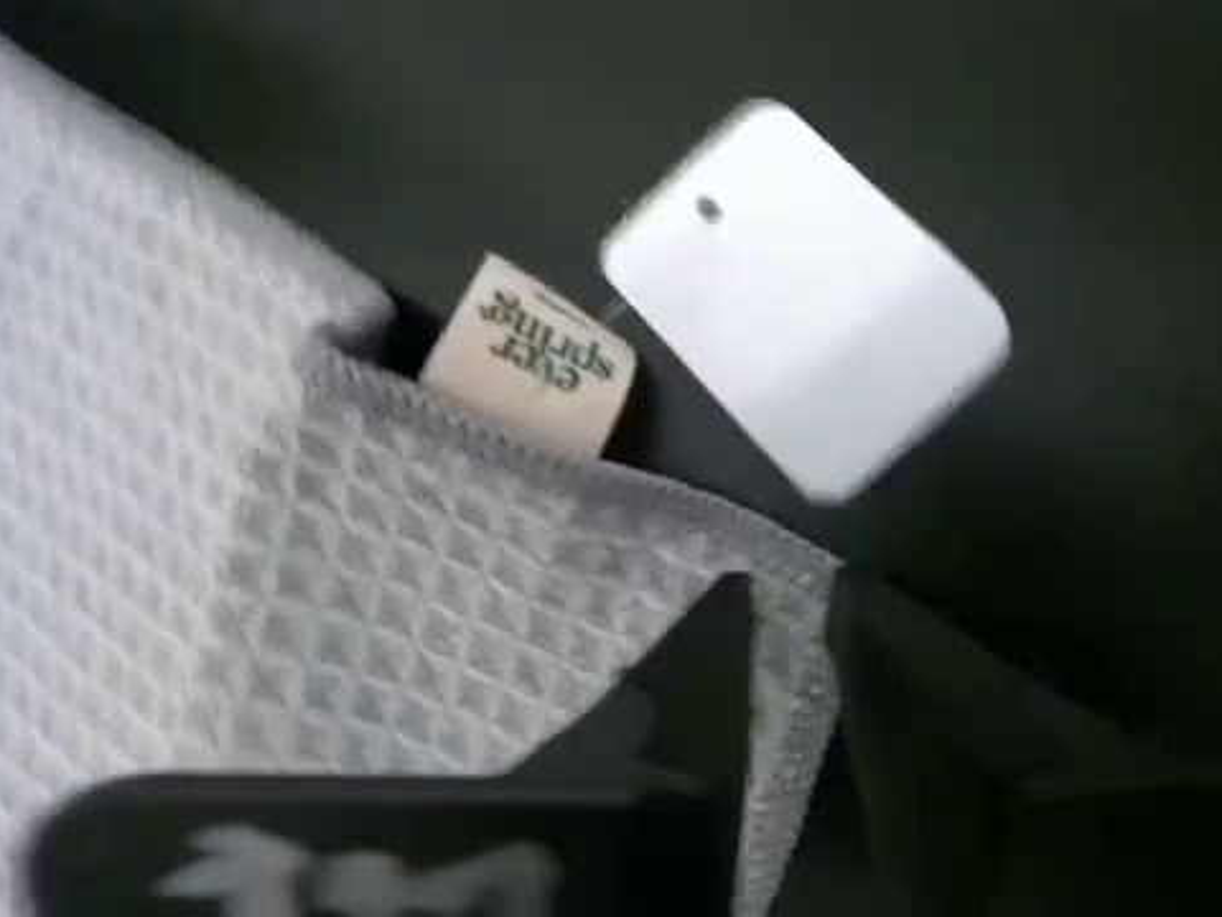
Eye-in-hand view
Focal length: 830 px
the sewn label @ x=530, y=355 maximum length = 0.026m
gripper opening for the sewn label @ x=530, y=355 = 0.018m
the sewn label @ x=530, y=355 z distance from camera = 0.111m
